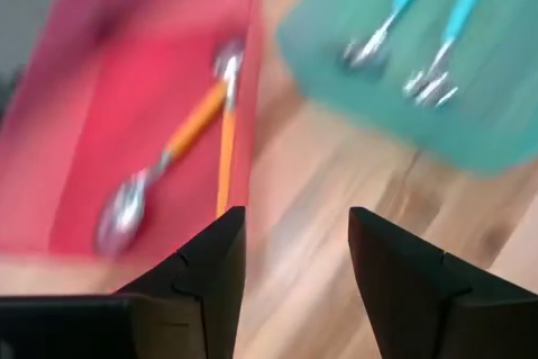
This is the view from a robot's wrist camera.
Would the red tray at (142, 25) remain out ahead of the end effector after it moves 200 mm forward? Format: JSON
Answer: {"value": true}
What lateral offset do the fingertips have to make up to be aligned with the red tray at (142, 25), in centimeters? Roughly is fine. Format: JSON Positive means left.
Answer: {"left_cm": 14}
